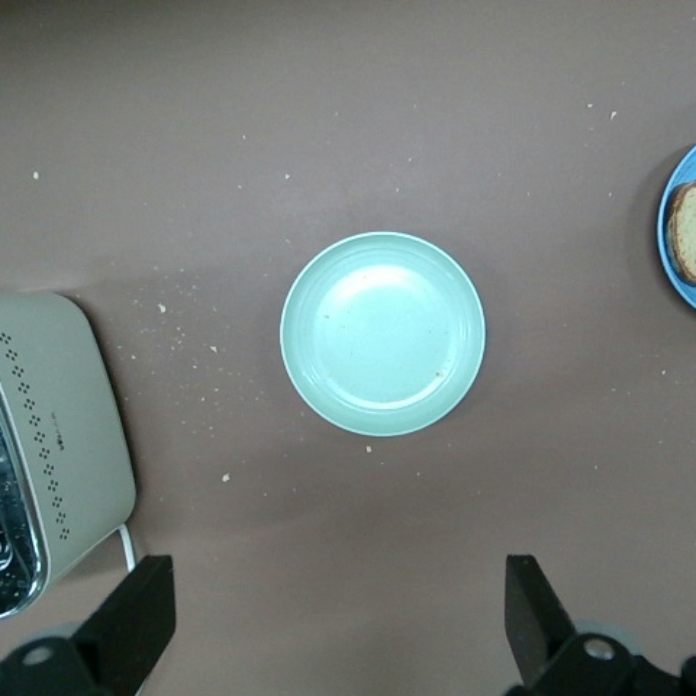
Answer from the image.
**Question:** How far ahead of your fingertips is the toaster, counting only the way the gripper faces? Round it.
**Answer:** Approx. 23 centimetres.

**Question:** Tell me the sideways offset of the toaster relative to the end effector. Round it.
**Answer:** 24 centimetres left, roughly.

